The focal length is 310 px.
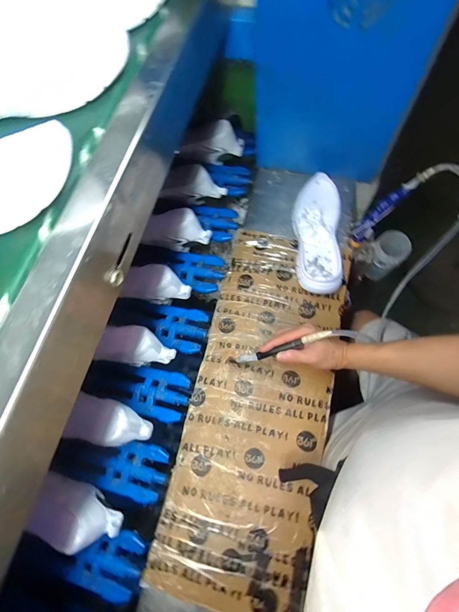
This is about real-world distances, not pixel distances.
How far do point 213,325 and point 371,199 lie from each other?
0.544 metres

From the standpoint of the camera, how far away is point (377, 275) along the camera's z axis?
0.806 metres

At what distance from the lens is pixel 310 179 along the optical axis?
0.743 metres

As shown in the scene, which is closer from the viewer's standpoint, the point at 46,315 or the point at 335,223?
the point at 46,315

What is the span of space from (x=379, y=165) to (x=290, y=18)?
14.40 inches

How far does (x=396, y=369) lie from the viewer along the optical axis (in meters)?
0.482

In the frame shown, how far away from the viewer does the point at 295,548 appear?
480 millimetres

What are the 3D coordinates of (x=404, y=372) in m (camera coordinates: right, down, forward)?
(0.269, 0.102, 0.478)

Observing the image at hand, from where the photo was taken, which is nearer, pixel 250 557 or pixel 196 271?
pixel 250 557

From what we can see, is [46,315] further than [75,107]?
No

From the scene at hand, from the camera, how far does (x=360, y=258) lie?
0.747m

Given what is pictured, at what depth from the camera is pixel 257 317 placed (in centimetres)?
63.2

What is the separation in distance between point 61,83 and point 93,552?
0.705 metres

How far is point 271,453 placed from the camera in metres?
0.540

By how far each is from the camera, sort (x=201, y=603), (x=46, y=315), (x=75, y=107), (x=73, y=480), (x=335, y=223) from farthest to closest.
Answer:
(x=335, y=223) → (x=73, y=480) → (x=201, y=603) → (x=75, y=107) → (x=46, y=315)

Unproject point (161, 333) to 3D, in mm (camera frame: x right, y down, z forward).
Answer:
(-149, 60, 684)

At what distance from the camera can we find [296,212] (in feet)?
2.364

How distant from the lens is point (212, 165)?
862 millimetres

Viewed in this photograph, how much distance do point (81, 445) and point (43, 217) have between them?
0.482m

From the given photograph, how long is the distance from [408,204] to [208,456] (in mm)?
674

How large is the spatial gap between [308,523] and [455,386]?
0.305 m

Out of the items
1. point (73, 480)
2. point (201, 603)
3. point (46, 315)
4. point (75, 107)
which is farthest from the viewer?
point (73, 480)

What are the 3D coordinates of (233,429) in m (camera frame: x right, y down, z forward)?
(0.008, 0.220, 0.558)
